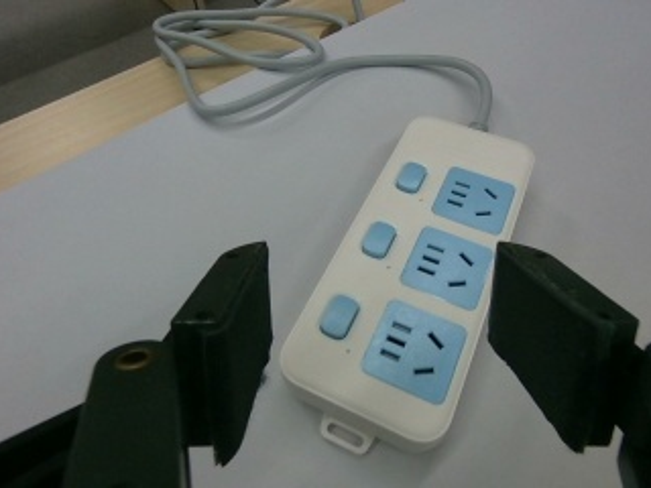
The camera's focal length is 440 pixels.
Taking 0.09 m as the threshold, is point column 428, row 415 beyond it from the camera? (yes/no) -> Yes.
